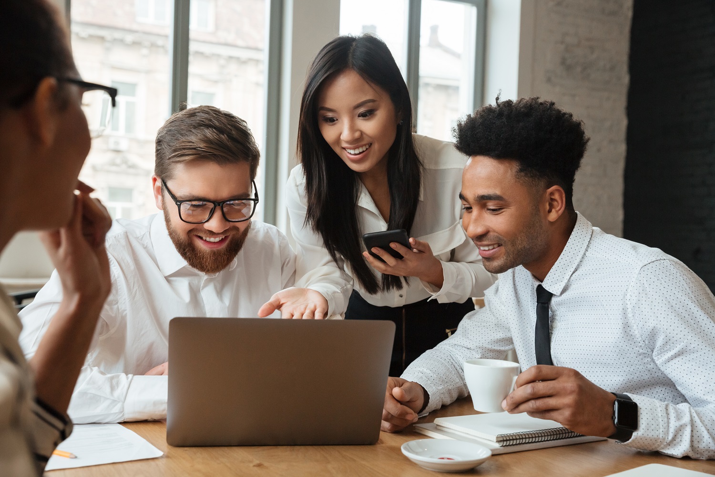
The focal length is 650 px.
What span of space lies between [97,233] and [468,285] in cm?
154

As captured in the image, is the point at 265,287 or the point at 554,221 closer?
the point at 554,221

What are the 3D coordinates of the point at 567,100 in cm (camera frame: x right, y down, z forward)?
(166, -109, 512)

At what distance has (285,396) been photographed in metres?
1.22

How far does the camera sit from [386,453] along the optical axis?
123 centimetres

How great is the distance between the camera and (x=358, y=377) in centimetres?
124

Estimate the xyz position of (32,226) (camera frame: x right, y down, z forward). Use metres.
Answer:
(-0.33, -0.01, 0.66)

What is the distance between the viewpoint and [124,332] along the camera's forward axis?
74.9 inches

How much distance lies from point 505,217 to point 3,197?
1.33m

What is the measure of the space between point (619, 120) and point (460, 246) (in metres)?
3.55

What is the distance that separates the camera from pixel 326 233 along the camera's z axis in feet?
7.50

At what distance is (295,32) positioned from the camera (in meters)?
4.21

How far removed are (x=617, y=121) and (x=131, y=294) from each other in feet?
15.0

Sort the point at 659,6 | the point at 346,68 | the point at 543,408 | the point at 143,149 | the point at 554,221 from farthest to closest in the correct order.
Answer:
the point at 659,6 > the point at 143,149 > the point at 346,68 > the point at 554,221 > the point at 543,408

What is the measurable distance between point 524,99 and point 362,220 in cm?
80

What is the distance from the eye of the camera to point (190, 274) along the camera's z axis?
2.03 meters

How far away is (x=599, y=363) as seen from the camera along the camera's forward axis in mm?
1522

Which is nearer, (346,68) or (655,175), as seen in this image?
(346,68)

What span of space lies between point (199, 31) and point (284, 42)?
22.2 inches

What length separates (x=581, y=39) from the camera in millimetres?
5168

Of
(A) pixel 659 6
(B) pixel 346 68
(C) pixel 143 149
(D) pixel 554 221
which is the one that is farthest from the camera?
(A) pixel 659 6

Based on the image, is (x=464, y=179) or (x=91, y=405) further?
(x=464, y=179)

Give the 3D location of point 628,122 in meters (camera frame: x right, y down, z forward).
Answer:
(2.25, -0.96, 5.36)
